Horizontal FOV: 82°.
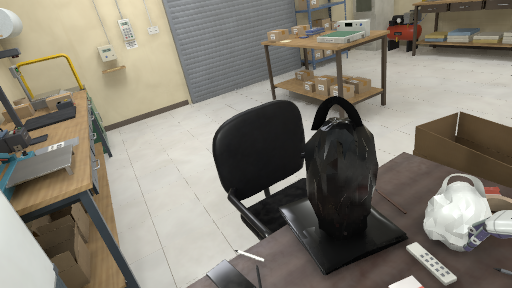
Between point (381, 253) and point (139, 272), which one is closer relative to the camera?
point (381, 253)

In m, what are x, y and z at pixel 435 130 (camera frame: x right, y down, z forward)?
(0.855, -0.064, 1.400)

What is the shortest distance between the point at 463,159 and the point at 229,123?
970mm

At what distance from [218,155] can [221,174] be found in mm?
104

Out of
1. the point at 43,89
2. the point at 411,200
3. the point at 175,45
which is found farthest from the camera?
the point at 175,45

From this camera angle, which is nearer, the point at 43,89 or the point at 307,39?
the point at 307,39

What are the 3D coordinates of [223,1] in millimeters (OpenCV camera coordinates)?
(-526, -2306, 4755)

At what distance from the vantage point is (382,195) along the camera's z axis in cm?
102.6

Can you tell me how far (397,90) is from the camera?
12.690 ft

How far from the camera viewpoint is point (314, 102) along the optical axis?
4035 millimetres

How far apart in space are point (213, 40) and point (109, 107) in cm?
195.3

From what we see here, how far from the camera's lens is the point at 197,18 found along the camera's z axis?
15.235ft

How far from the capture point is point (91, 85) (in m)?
4.26

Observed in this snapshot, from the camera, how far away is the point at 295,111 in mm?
1520

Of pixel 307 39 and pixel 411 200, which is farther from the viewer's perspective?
pixel 307 39

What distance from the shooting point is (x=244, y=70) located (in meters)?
5.28

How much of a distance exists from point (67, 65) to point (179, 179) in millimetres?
2625

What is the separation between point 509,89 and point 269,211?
343.5cm

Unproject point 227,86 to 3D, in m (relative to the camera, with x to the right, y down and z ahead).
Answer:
(-0.506, -1.021, 5.217)

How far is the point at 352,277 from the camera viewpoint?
0.77m

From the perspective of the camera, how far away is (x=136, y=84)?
4.55 metres

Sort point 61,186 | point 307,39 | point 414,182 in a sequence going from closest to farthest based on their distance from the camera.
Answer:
point 414,182 < point 61,186 < point 307,39

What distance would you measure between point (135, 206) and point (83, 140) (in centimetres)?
97.2
